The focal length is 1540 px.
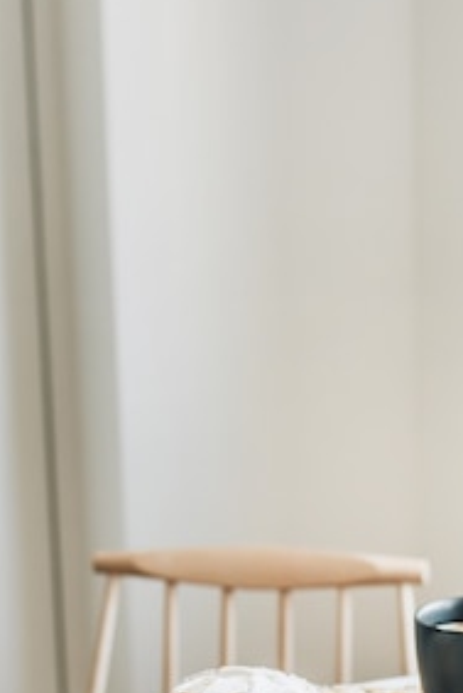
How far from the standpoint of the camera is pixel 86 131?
7.79 ft

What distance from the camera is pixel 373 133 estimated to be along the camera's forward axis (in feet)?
8.15

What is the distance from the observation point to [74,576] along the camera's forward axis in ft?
8.12

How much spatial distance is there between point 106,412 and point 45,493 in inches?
7.3

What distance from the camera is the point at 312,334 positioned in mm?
2456

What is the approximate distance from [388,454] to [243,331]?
0.32m

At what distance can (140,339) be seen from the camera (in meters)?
2.34

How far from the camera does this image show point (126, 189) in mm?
2324

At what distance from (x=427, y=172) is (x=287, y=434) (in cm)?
47

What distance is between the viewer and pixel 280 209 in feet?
7.96

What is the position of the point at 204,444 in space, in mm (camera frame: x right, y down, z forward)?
(-42, 152, 2394)

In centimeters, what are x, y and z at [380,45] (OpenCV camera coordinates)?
(23, -47, 247)

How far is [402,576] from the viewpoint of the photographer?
1582mm

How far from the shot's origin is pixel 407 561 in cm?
161

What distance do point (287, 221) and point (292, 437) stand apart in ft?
1.11

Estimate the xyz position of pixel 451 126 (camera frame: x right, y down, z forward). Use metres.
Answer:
(0.34, -0.34, 2.43)

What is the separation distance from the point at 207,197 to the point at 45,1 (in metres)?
0.39

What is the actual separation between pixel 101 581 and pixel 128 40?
32.4 inches
